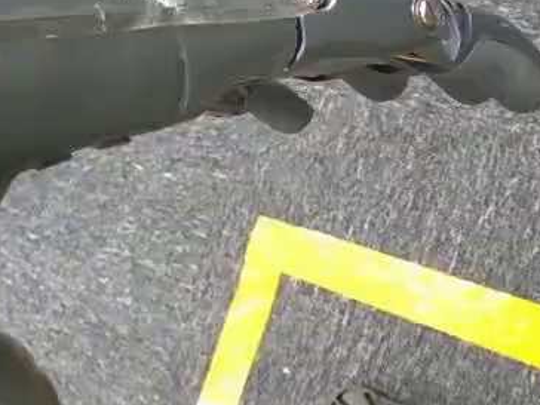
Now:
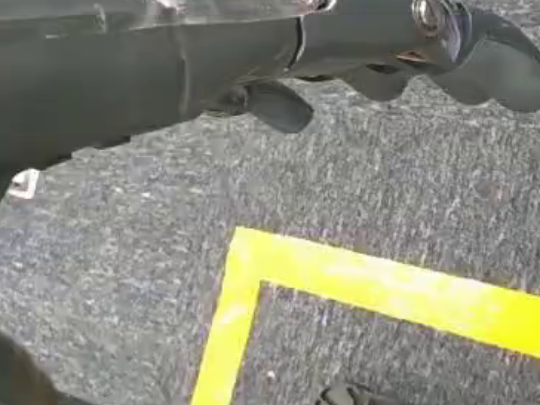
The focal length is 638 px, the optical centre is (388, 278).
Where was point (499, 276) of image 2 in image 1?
[530, 291]
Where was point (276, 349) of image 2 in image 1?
[293, 345]
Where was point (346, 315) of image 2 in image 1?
[367, 316]
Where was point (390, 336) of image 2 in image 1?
[413, 342]
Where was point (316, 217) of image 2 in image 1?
[343, 213]
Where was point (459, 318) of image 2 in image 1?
[485, 330]
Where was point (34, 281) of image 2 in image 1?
[48, 254]
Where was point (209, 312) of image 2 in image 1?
[226, 301]
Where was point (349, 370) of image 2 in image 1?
[367, 373]
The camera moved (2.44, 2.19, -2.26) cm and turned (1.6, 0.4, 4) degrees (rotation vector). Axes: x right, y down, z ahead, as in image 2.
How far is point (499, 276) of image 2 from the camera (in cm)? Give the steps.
In image 1: (530, 291)
Lens distortion: small
With the camera's turn undone = (530, 291) rotated by (-1.6, -0.4, -4) degrees = (527, 299)
Disparity in x = 527 − 499 = 28 px
Pixels from centre = 527 − 388 = 139 px
Depth = (focal length × move right − pixels from centre × move ahead) ÷ disparity = (638 × 2.44 − 139 × (-2.26)) ÷ 28 = (1556.72 − (-314.14)) ÷ 28 = 1870.86 ÷ 28 = 66.8 cm
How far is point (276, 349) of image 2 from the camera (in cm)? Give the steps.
In image 1: (293, 345)
Lens distortion: small
With the camera's turn undone = (293, 345) rotated by (-1.6, -0.4, -4) degrees = (294, 370)
Disparity in y = 370 − 349 = 21 px
Pixels from centre = 370 − 278 = 92 px
Depth = (focal length × move down − pixels from centre × move ahead) ÷ disparity = (638 × 2.19 − 92 × (-2.26)) ÷ 21 = (1397.22 − (-207.92)) ÷ 21 = 1605.14 ÷ 21 = 76.4 cm
